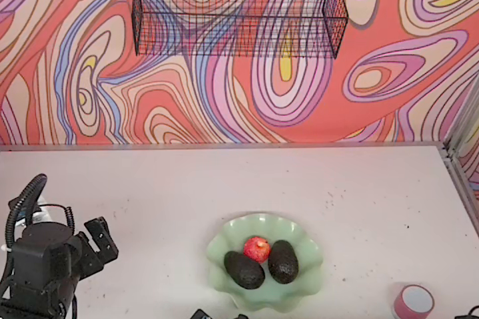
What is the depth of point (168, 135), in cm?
125.5
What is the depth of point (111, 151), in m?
1.279
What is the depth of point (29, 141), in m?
1.260
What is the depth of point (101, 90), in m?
1.150
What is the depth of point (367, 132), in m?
1.265
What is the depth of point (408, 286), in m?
0.928
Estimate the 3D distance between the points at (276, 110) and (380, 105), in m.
0.251
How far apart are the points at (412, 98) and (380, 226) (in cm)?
33.8
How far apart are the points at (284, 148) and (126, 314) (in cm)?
59.9
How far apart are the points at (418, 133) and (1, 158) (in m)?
1.076
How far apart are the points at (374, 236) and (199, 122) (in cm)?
49.8
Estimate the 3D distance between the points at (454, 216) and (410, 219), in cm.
10.6
